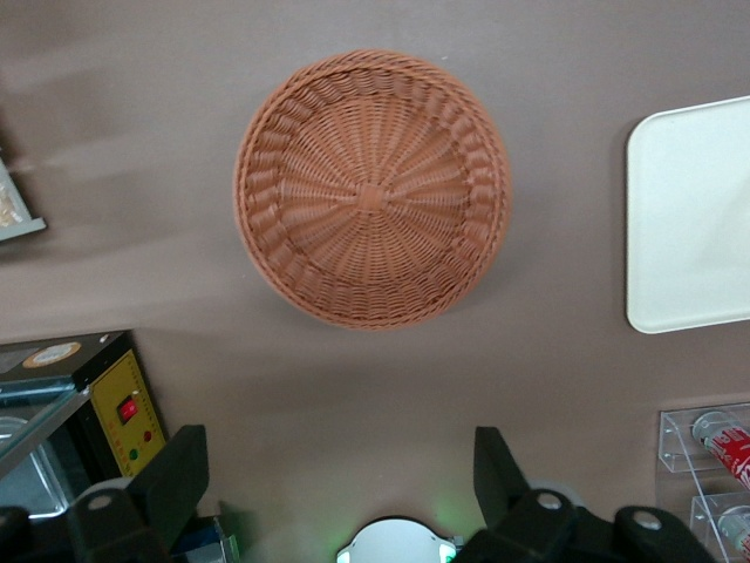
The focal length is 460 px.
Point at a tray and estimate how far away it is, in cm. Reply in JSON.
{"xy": [693, 223], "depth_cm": 53.0}
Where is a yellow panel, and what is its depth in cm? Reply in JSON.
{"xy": [122, 411], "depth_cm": 55.9}
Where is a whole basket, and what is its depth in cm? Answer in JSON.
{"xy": [373, 189], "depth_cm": 51.4}
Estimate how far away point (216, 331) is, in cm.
60.0
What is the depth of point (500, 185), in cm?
46.5
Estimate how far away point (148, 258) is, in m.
0.57
